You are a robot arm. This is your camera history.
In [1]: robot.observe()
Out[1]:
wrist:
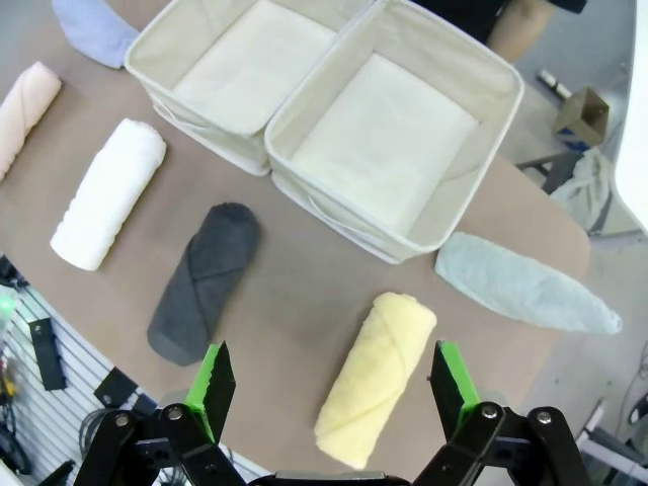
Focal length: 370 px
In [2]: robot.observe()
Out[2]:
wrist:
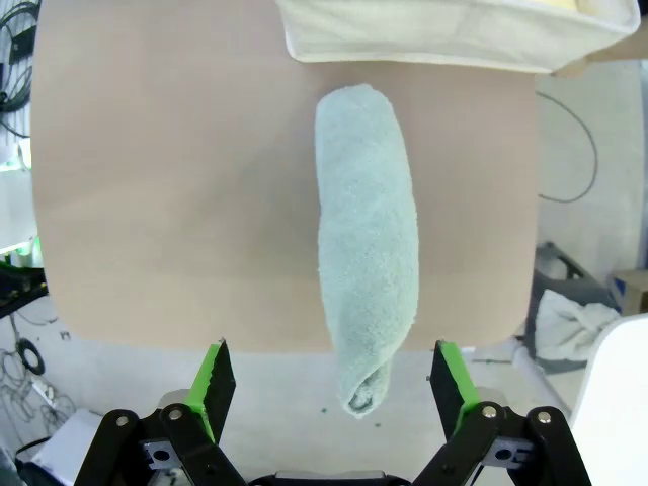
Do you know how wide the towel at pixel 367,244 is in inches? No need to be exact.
3
